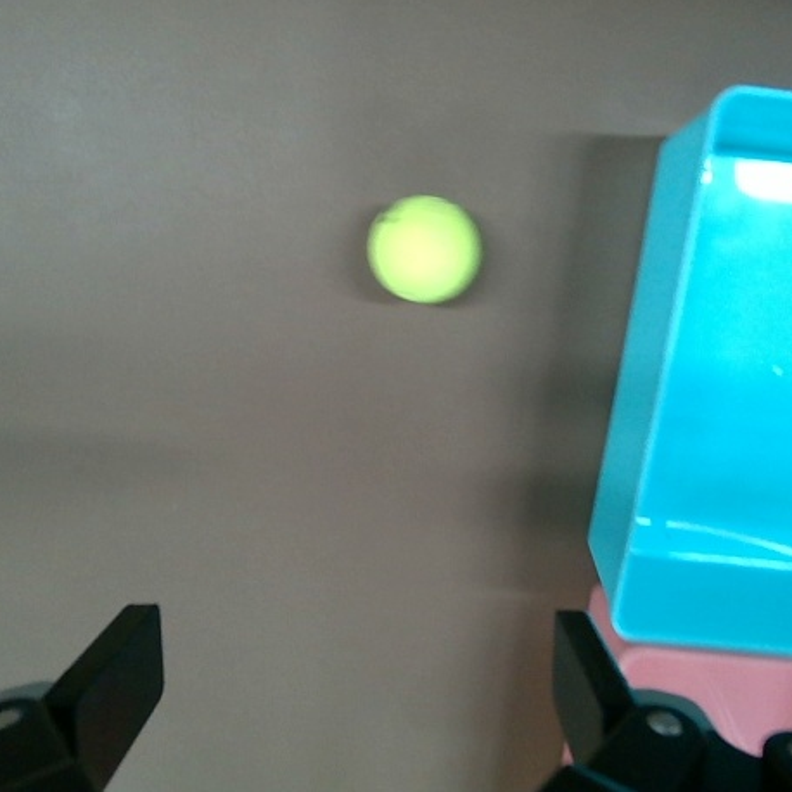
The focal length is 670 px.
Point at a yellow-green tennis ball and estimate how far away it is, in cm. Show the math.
Pixel: (424, 239)
Endpoints: (369, 249), (481, 249)
Size in the image = 481 - 369 = 112 px
Real size ≈ 7.2 cm
Distance = focal length · real size / size in the image = 670 · 7.2 / 112 = 43.1 cm
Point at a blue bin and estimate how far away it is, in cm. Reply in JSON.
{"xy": [773, 516], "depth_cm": 50.1}
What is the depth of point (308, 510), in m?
0.499
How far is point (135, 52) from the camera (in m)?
0.433
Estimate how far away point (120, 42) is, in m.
0.432
